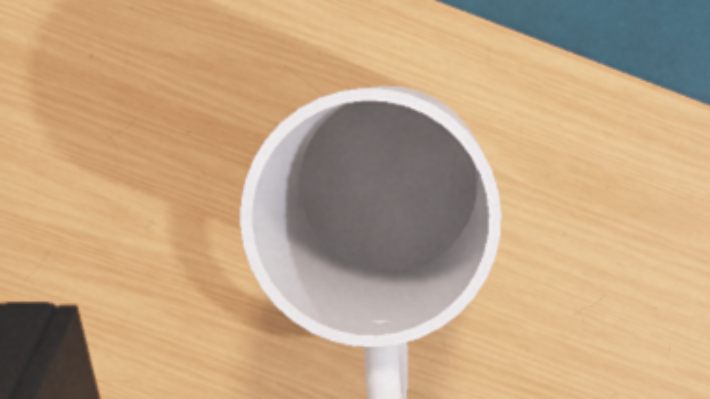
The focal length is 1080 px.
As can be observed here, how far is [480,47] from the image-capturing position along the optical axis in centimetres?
37.9

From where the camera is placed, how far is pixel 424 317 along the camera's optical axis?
0.970ft

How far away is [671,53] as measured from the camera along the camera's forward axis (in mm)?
1241

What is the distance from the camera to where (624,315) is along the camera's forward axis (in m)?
0.39

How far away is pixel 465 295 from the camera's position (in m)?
0.29

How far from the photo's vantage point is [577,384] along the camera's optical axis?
1.279 ft

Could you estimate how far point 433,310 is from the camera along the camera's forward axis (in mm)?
299

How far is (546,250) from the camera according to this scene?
0.39 meters

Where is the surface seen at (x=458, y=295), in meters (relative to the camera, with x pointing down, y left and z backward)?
(0.026, -0.028, -0.291)
